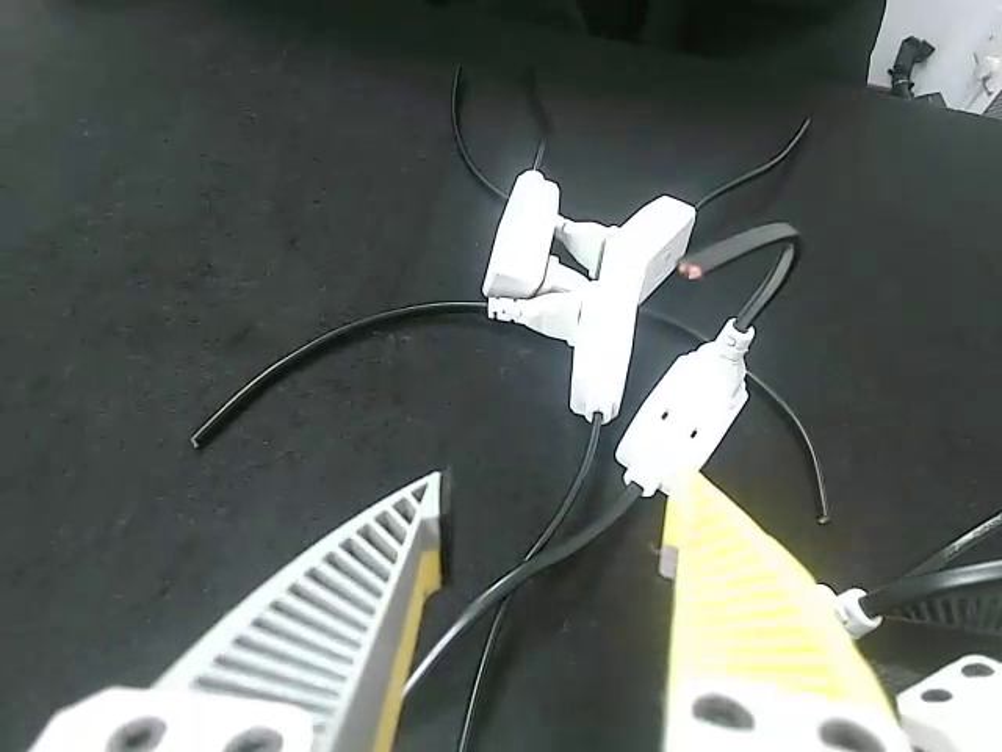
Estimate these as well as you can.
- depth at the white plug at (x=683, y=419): 25.3 cm.
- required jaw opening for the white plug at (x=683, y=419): 2.9 cm.
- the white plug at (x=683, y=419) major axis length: 6.2 cm.
